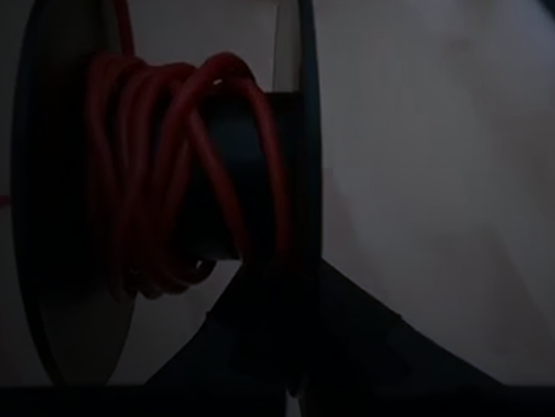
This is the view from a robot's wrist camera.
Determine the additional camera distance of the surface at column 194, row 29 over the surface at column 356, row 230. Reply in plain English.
by 6.5 cm
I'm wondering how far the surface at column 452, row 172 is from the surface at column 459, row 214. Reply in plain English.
roughly 3.2 cm
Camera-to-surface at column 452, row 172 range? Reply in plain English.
Depth: 37.6 cm.
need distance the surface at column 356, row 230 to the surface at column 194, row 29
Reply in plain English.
Around 19.8 cm, point to point.
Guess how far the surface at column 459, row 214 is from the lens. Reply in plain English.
Depth: 36.0 cm.
